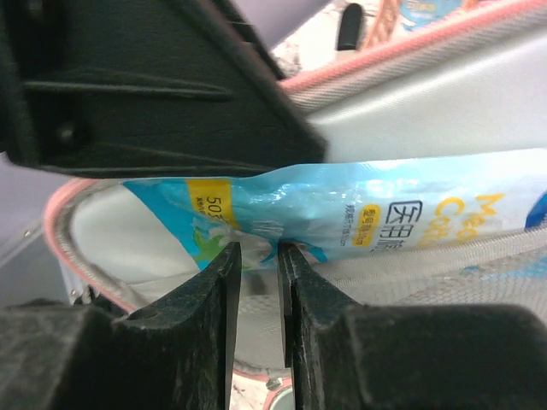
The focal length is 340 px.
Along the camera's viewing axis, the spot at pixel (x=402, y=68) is 3 in out.
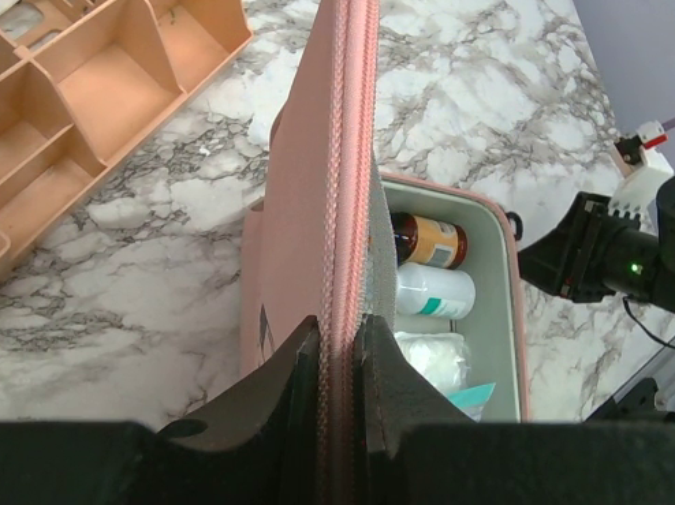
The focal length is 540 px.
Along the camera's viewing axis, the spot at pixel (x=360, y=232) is 5 in out.
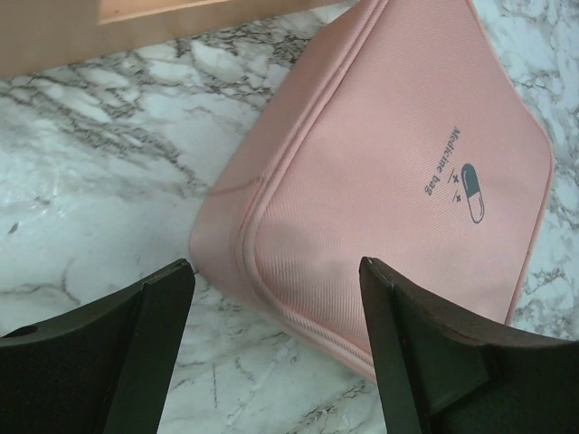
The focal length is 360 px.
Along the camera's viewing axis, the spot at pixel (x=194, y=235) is 9 in out.
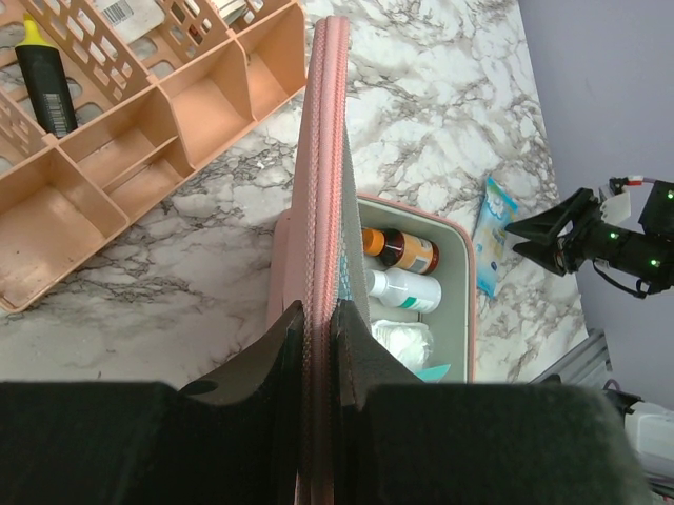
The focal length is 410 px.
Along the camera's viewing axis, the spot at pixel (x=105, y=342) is 13 in out.
